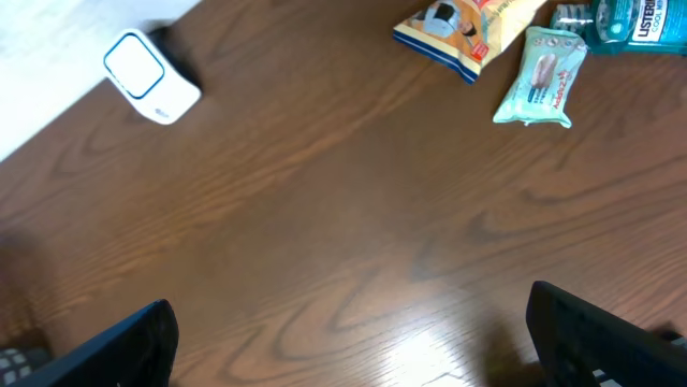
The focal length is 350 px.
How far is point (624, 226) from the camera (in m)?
0.402
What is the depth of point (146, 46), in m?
0.519
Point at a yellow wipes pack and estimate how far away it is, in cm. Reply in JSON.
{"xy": [464, 30], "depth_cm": 40.8}
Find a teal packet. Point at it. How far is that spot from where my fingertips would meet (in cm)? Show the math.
Where the fingertips would meet: pixel (339, 320), depth ≈ 9.5 cm
Teal packet: pixel (554, 54), depth ≈ 40.2 cm
Forward = object depth - fingertip depth = 40.2 - 9.5 = 30.7 cm
Right of the fingertips ≈ 25.0 cm
Down from the fingertips ≈ -19.5 cm
Straight-line distance = √(forward² + right² + down²) = √(30.7² + 25.0² + (-19.5)²) = 44.1 cm
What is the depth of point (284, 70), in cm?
54.1
